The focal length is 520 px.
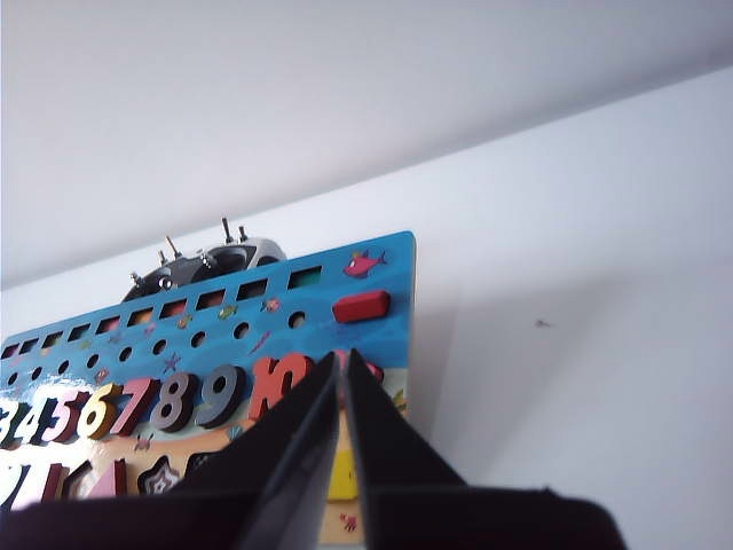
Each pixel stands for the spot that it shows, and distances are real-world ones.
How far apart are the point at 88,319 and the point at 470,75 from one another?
0.443 meters

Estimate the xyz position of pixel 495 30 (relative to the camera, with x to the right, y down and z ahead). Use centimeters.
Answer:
(12.1, -24.0, 51.7)

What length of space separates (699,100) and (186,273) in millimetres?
469

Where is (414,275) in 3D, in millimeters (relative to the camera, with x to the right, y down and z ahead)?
(25, 1, 319)

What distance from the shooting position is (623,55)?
0.515 metres

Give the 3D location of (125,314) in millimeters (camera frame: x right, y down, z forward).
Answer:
(-210, 35, 444)

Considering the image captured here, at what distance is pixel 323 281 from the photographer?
34.8 centimetres

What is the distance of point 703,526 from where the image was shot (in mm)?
206

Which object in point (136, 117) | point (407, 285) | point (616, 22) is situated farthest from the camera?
point (136, 117)

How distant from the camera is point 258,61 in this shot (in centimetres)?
57.3

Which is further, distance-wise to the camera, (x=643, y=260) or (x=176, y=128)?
(x=176, y=128)

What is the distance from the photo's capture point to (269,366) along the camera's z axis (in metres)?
0.321

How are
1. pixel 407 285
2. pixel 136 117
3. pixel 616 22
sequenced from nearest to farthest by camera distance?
1. pixel 407 285
2. pixel 616 22
3. pixel 136 117

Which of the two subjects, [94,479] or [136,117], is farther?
[136,117]

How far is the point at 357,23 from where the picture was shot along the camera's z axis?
0.532 metres

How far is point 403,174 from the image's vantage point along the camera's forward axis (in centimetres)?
58.6

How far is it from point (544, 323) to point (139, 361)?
0.294m

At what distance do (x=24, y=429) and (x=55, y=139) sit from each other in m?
0.420

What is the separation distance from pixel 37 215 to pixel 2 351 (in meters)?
0.340

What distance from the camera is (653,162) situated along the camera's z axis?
0.404 m

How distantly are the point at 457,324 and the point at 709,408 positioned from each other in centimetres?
15.2

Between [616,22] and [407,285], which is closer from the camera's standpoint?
[407,285]

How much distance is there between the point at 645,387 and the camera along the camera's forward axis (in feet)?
0.860
